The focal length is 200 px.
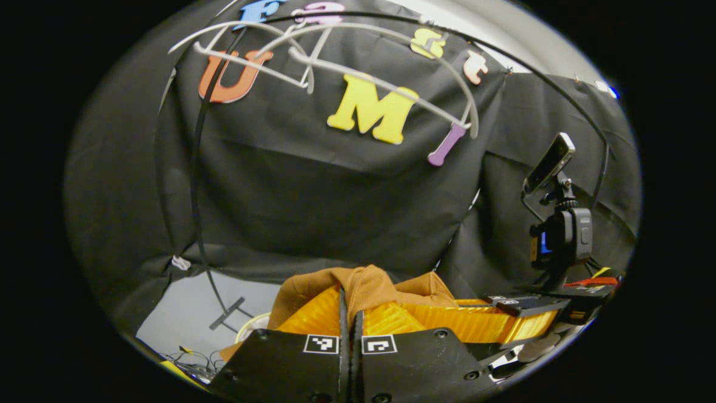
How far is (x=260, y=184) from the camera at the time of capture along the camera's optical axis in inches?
27.91

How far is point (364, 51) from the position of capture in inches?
21.54

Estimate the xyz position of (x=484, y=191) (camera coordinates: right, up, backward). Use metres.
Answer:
(0.642, 0.056, -0.854)

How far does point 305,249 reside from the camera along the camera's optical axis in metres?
0.93

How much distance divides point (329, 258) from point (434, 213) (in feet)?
1.97

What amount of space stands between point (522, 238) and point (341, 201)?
33.88 inches

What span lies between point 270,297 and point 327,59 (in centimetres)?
137.0

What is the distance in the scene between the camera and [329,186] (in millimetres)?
769

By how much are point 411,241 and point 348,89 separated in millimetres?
848

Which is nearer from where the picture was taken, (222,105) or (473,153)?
(222,105)

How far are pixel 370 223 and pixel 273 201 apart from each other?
43.8 centimetres

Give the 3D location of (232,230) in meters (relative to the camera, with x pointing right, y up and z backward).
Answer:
(-0.603, -0.162, -0.800)

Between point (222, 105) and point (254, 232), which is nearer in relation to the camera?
point (222, 105)

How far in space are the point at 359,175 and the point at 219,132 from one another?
59.9 centimetres

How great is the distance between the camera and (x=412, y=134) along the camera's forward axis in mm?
735

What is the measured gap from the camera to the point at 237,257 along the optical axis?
89.7 cm

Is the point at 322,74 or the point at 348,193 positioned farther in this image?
the point at 348,193

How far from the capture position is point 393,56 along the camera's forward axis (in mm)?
572

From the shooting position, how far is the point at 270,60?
0.49 m

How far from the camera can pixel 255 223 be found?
79.0 cm

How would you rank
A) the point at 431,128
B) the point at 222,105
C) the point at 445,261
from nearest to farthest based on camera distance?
the point at 222,105
the point at 431,128
the point at 445,261

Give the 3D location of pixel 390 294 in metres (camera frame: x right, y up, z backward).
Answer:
(0.023, -0.074, -0.123)

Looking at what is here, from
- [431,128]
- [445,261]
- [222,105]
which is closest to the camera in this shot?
[222,105]
